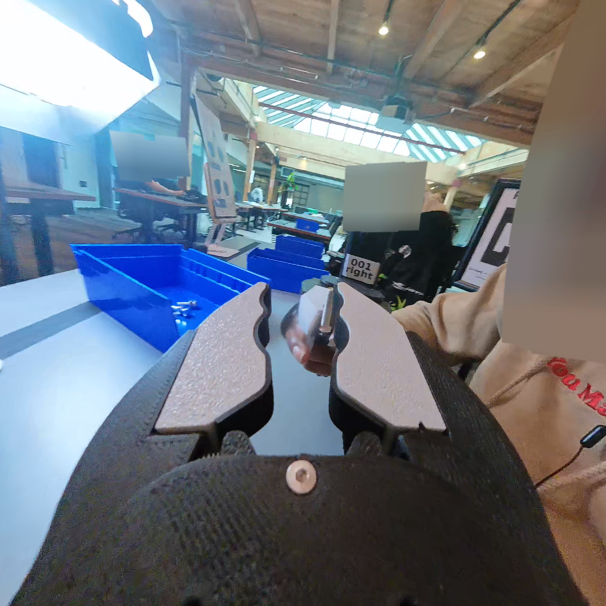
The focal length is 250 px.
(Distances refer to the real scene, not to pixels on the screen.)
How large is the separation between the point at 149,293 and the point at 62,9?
13.71 inches

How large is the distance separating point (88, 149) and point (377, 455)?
22.402 feet

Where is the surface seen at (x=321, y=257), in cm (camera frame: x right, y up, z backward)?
(10.6, 26.7, -148.9)

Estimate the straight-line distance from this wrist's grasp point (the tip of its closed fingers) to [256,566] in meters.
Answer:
0.116

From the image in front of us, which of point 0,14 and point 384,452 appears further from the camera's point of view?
point 0,14

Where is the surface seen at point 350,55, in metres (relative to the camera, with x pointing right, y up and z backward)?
(0.744, 3.882, -3.981)

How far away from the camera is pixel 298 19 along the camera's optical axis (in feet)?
11.545

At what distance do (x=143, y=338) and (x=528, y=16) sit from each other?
4.801m

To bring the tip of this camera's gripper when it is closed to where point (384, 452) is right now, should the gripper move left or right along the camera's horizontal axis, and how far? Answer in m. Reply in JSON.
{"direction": "right", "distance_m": 0.022}

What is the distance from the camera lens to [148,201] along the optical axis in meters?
3.089

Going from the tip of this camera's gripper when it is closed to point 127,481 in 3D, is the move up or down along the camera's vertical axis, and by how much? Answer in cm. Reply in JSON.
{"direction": "down", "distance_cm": 4.5}

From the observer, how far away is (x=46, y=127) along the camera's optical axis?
476 mm

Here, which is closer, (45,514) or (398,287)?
(45,514)

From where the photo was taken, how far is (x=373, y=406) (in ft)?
0.222

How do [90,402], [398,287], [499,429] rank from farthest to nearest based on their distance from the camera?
1. [398,287]
2. [90,402]
3. [499,429]

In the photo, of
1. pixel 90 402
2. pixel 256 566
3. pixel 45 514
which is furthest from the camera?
pixel 90 402

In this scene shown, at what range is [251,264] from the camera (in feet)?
2.767

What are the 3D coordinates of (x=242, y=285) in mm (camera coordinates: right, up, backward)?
(-128, 37, -535)

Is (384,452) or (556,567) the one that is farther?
(384,452)

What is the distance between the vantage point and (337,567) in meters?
0.039

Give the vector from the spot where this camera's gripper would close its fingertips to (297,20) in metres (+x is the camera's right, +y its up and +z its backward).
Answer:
(-0.077, 3.952, -3.422)

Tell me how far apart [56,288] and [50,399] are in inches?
13.07

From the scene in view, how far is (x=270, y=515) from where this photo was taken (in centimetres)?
4.5

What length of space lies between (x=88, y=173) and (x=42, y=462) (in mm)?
6683

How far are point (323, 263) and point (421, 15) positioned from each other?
13.261ft

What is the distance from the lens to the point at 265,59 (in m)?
4.219

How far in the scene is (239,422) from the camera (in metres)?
0.067
